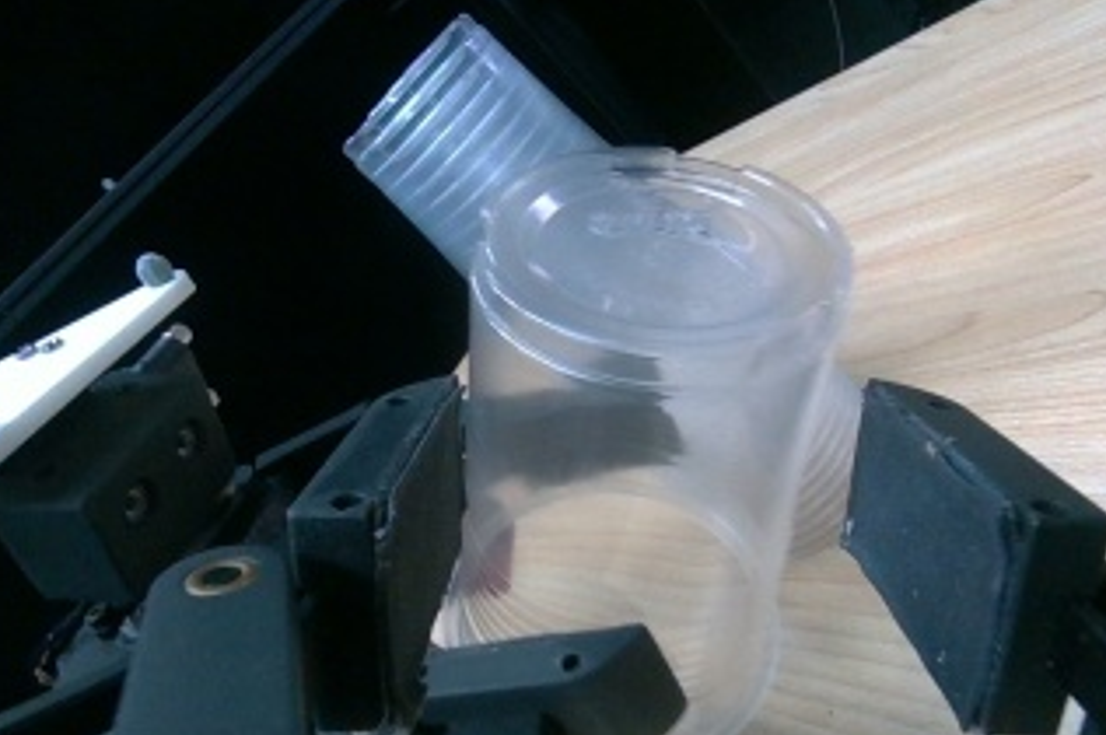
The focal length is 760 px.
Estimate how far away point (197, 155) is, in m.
1.076
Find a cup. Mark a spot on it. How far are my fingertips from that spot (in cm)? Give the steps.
Where the fingertips would meet: pixel (643, 445), depth ~ 11.2 cm
Cup: pixel (467, 120), depth ~ 18.9 cm
Forward = object depth - fingertip depth = 18.9 - 11.2 = 7.7 cm
Right of the fingertips ~ -3.8 cm
Down from the fingertips ~ -7.6 cm
Total distance = sqrt(forward**2 + right**2 + down**2) = sqrt(7.7**2 + (-3.8)**2 + (-7.6)**2) = 11.5 cm
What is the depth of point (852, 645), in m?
0.214
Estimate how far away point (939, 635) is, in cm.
8.3
